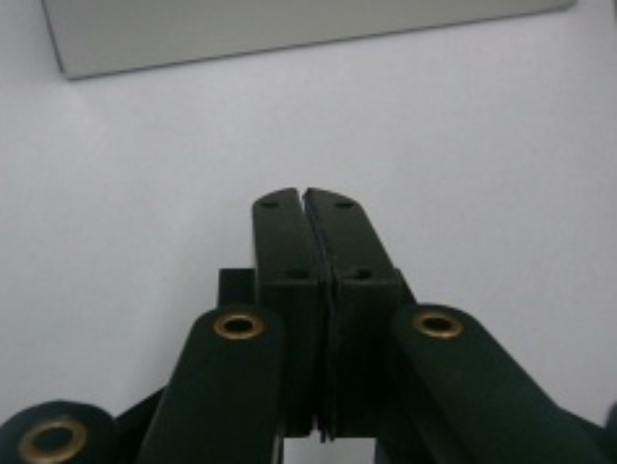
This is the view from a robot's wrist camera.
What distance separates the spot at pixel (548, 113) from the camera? 175 mm
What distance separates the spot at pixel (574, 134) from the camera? 173 mm
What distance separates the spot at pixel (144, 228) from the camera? 135 mm
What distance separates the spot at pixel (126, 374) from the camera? 120 mm
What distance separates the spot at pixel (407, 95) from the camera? 168 mm
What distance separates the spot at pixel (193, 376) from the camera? 63 mm
